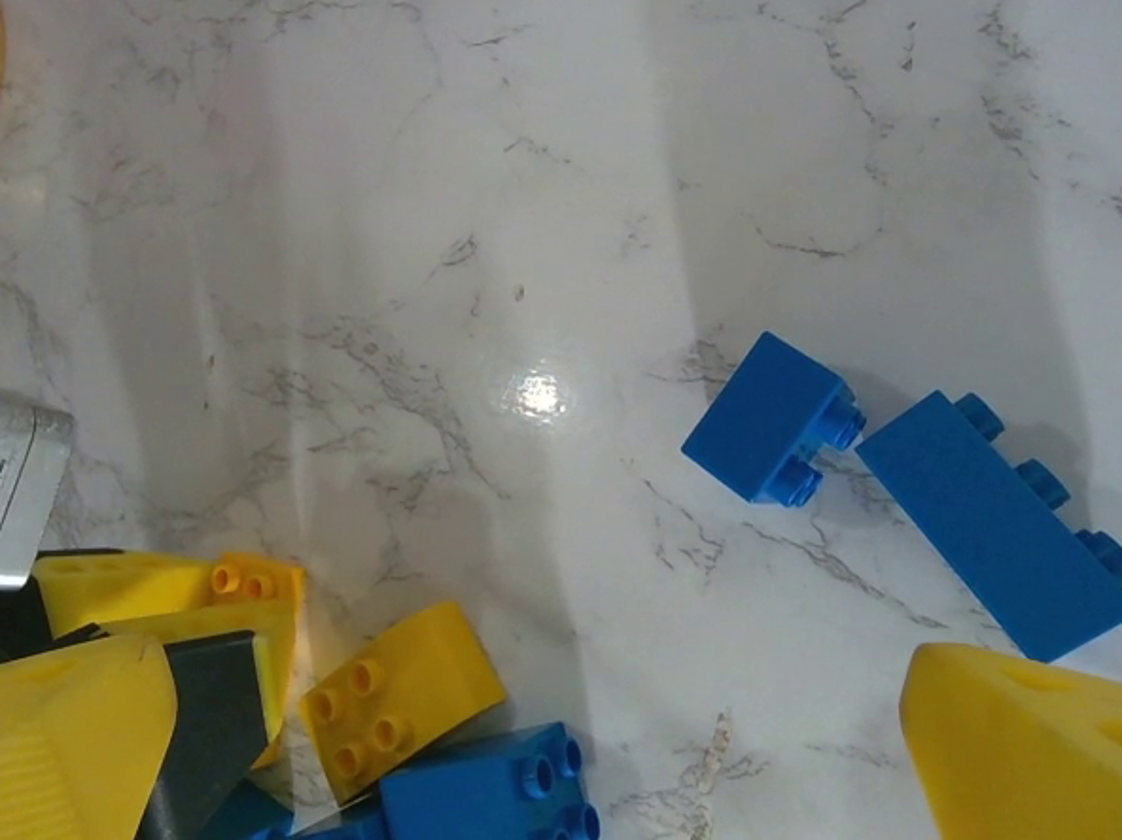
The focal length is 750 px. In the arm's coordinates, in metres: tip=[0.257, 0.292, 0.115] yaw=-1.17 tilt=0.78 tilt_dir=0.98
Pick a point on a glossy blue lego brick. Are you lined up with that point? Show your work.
Glossy blue lego brick: pixel (1052, 583)
Spot straight below the gripper: (738, 614)
Gap right in the image ≈ 0.062 m
Gap up in the image ≈ 0.011 m
Image right, in the arm's axes = (cos(yaw), sin(yaw)) = (cos(-1.17), sin(-1.17)) = (0.390, -0.921)
Image up, in the arm's axes = (-sin(yaw), cos(yaw)) = (0.921, 0.390)
Move = gap right × image right + gap up × image up = 0.062 × (0.390, -0.921) + 0.011 × (0.921, 0.390) = (0.034, -0.053) m
Goal = tip + move = (0.257, 0.292) + (0.034, -0.053) = (0.291, 0.239) m
Distance to move = √(0.034² + (-0.053)²) = 0.063 m
Lined up (within 0.02 m)? 0.063 ≥ 0.02, so no
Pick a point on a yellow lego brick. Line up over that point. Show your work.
Yellow lego brick: pixel (422, 678)
Spot straight below the gripper: (738, 614)
Gap right in the image ≈ -0.082 m
Gap up in the image ≈ -0.020 m
Image right, in the arm's axes = (cos(yaw), sin(yaw)) = (cos(-1.17), sin(-1.17)) = (0.390, -0.921)
Image up, in the arm's axes = (-sin(yaw), cos(yaw)) = (0.921, 0.390)
Move = gap right × image right + gap up × image up = -0.082 × (0.390, -0.921) + (-0.020) × (0.921, 0.390) = (-0.050, 0.068) m
Goal = tip + move = (0.257, 0.292) + (-0.050, 0.068) = (0.207, 0.360) m
Distance to move = √((-0.050)² + 0.068²) = 0.084 m
Lined up to begin with (within 0.02 m)? 0.084 ≥ 0.02, so no
